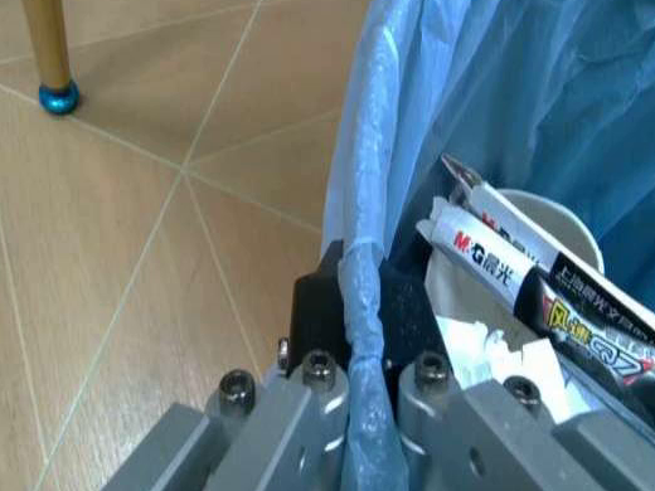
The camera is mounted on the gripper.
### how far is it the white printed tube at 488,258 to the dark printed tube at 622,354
52 mm

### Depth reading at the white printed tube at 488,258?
170 mm

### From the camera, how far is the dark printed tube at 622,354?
139 mm

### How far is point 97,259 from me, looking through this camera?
317 mm

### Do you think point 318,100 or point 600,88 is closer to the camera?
point 600,88

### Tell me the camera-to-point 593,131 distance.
198 mm

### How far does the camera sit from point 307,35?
468 mm

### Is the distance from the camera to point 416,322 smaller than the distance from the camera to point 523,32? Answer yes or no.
yes

